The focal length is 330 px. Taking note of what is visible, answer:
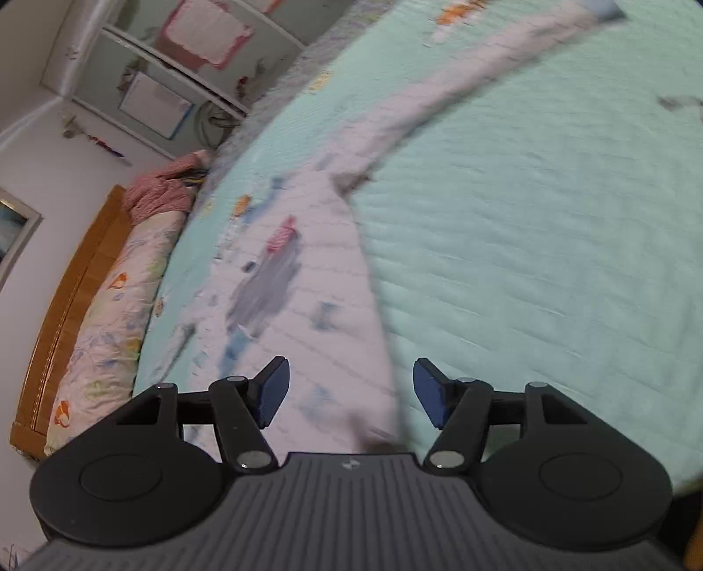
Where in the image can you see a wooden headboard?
[66,307]

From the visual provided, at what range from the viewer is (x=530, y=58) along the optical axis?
20.9 centimetres

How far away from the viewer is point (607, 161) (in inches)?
5.32

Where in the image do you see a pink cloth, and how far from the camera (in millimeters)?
(162,188), 1381 millimeters

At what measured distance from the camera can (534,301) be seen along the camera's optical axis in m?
0.148

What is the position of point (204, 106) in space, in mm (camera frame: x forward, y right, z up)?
(2138, -1182, 1440)

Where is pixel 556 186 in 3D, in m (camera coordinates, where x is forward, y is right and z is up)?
(0.160, 0.120, 0.059)

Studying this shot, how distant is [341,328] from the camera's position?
0.243 metres

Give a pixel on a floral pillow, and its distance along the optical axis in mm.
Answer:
(114, 334), 913 mm

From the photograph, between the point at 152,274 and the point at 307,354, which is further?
the point at 152,274

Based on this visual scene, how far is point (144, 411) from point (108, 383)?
108.0 centimetres

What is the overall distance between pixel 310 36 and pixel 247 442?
8.363ft

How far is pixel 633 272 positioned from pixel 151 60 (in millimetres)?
2893

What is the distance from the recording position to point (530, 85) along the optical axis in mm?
202

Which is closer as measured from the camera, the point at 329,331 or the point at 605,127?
the point at 605,127

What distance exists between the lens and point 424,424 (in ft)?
0.538

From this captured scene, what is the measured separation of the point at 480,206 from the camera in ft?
0.657

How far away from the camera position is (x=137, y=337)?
3.208ft

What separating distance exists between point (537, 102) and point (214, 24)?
2.517 metres

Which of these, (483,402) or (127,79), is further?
(127,79)
